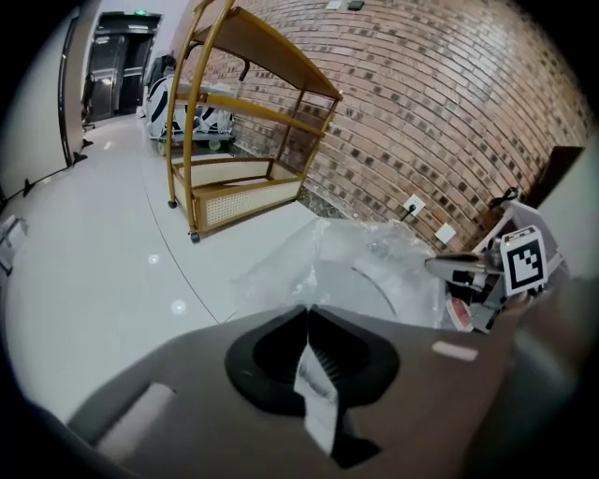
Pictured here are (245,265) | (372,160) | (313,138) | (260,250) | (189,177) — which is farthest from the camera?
(313,138)

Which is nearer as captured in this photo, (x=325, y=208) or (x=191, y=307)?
(x=191, y=307)

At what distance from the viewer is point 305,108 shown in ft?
2.252

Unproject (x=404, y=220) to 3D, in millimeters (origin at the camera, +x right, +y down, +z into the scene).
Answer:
(557, -95, 681)

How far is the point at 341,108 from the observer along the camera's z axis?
1.977ft

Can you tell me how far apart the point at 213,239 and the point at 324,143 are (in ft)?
2.521

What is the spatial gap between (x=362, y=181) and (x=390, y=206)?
0.683ft

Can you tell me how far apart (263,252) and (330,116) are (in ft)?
2.531

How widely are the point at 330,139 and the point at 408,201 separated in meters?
0.546

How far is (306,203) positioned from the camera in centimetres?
94.6

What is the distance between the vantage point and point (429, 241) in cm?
64.3

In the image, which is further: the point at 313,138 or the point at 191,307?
the point at 313,138

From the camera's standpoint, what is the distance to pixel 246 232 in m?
0.591

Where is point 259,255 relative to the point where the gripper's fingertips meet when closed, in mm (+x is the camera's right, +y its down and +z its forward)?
(-179, 19, 427)

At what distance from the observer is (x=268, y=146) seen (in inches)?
36.55

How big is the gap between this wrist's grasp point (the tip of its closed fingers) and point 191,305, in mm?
403

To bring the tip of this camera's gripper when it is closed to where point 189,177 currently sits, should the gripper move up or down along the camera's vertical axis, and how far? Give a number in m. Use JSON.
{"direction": "up", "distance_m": 0.216}

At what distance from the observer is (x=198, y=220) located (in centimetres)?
40.2

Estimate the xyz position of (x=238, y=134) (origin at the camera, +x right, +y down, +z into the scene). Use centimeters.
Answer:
(-57.4, -91.0, 101.9)

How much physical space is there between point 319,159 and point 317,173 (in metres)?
0.087

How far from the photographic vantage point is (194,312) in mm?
305

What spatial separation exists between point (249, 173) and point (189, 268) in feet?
2.163

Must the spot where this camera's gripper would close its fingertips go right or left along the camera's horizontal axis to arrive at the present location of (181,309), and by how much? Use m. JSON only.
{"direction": "left", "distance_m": 0.344}

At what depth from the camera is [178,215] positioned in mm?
489

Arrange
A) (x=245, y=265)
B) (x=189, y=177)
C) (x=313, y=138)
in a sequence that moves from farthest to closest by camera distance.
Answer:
(x=313, y=138) → (x=245, y=265) → (x=189, y=177)

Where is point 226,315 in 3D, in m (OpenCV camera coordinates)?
(-0.218, 0.221, 0.340)
